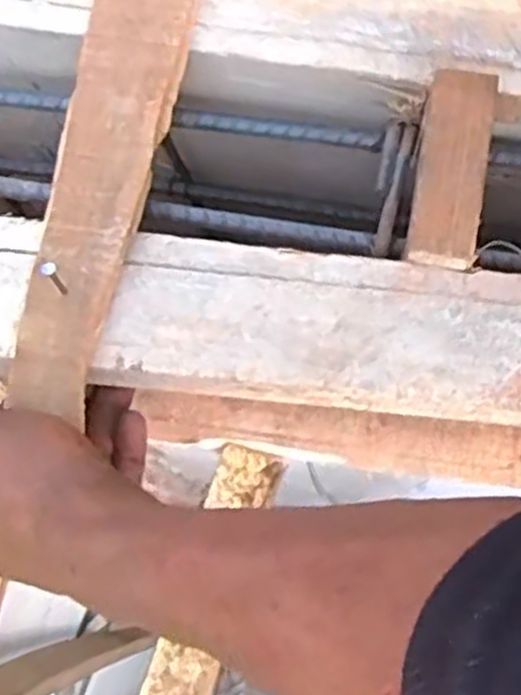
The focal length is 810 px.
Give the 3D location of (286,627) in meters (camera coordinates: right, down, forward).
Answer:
(0.007, 0.073, 0.220)

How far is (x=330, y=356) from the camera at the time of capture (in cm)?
38.5

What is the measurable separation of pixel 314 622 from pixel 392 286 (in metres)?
0.21

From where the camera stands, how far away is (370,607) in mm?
202

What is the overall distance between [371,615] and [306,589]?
0.89 inches

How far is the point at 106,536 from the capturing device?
0.927 ft

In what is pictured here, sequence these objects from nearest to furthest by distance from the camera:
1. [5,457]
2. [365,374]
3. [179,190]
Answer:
[5,457], [365,374], [179,190]

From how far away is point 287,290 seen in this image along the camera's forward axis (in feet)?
1.29

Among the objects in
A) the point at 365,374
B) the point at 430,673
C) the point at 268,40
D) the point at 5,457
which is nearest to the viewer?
the point at 430,673

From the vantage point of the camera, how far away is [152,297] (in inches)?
15.58

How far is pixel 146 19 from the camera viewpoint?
1.359 feet

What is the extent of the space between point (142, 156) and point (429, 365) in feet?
0.57

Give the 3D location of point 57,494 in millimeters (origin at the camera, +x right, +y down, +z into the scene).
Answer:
(-73, 52, 310)

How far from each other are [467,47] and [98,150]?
0.20m

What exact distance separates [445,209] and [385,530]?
21.1 cm

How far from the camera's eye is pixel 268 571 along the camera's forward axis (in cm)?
23.0

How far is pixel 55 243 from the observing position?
0.39 metres

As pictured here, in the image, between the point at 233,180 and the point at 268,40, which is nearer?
the point at 268,40

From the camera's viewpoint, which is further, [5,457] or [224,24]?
[224,24]

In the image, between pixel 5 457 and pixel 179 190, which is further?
pixel 179 190

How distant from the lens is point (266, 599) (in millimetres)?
225

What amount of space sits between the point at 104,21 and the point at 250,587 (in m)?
0.31

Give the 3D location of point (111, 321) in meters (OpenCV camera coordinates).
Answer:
(-0.070, -0.013, 0.393)
